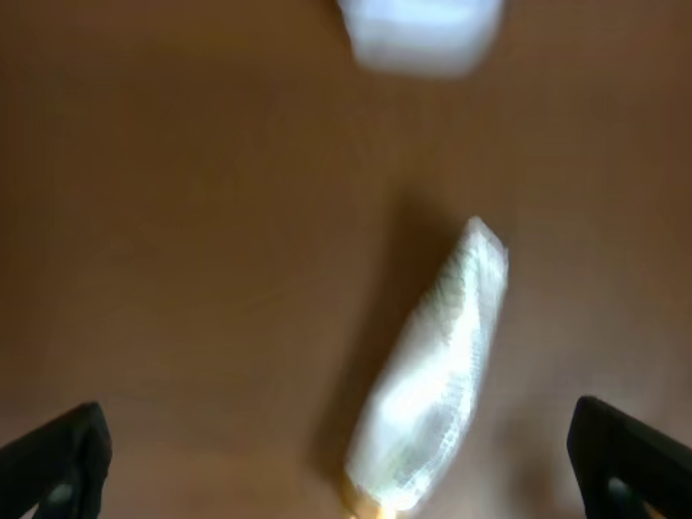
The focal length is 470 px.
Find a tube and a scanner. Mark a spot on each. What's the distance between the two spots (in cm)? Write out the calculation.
Tube: at (436, 376), depth ~ 29.4 cm
Scanner: at (417, 29), depth ~ 31.3 cm
Gap in the image plane ~ 22.9 cm
Depth gap = 31.3 - 29.4 = 1.9 cm
Straight-line distance = sqrt(gap in the image plane**2 + depth gap**2) = sqrt(22.9**2 + 1.9**2) = 23.0 cm
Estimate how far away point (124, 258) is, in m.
0.297
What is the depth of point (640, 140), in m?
0.347
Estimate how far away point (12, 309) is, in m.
0.289
